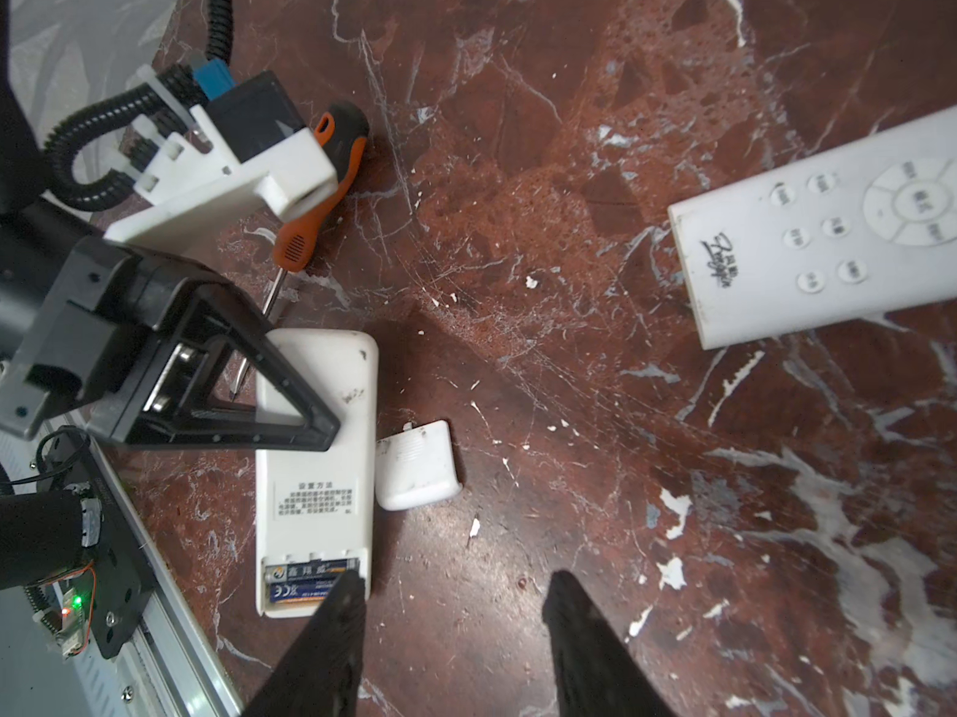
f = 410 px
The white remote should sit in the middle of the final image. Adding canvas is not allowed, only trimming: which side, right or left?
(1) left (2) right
(1) left
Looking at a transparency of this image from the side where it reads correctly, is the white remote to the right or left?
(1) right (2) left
(1) right
